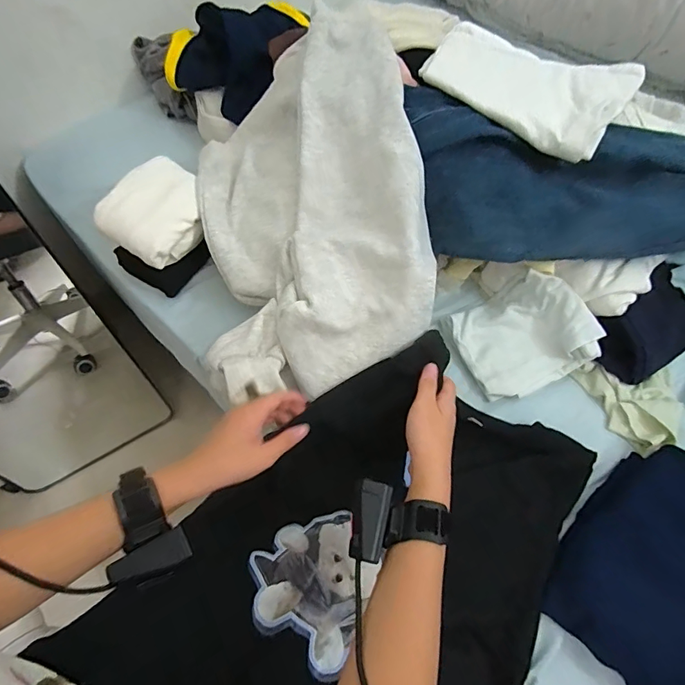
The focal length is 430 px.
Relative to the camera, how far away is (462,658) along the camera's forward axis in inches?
18.98

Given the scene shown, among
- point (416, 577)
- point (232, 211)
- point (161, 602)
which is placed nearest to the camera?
point (416, 577)

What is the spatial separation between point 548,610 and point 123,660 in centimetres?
46.1

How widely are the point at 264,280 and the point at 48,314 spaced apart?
1164 mm

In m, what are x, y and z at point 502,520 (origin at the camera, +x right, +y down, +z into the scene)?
(0.200, 0.222, 0.538)

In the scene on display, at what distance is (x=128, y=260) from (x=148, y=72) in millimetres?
491

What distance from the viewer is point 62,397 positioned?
4.307ft

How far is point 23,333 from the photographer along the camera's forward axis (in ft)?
4.45

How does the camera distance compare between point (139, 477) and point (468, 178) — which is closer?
point (139, 477)

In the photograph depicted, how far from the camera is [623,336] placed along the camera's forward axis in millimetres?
585

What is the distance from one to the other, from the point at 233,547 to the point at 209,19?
0.86 metres

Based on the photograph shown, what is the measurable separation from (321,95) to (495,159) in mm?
251

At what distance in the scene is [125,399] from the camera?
131.4cm

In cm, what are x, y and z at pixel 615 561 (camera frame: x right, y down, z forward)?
(30.6, 24.6, 48.3)

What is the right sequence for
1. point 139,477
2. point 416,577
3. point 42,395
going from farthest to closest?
point 42,395 > point 139,477 > point 416,577

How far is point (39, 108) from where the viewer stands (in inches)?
37.49

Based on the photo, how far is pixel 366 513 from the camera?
396 millimetres

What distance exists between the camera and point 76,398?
51.52 inches

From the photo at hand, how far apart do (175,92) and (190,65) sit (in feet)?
0.18

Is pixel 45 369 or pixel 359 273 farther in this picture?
pixel 45 369

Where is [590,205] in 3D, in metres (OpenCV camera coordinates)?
(0.338, -0.187, 0.587)

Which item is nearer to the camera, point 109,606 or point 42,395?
point 109,606

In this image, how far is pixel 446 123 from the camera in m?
0.57
